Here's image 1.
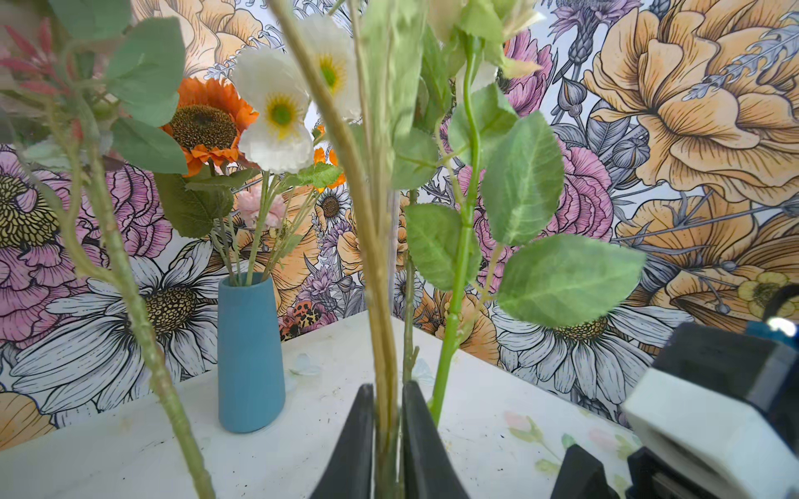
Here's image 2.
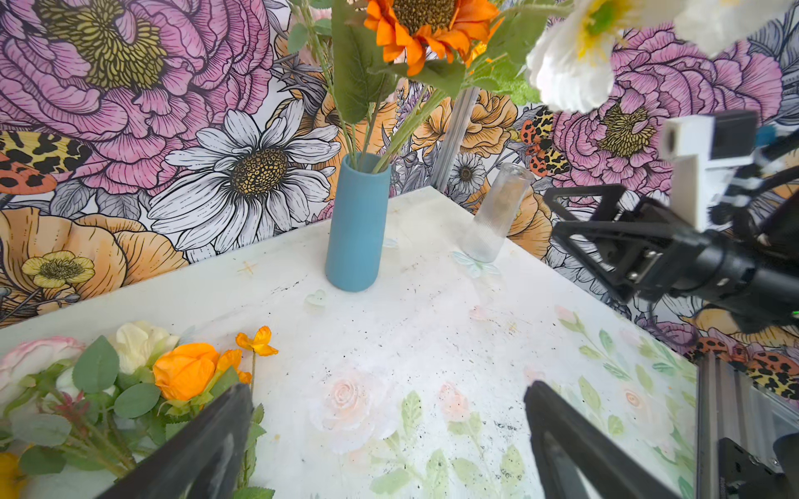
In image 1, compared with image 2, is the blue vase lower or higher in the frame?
lower
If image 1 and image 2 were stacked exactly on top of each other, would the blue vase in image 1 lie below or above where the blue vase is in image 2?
below
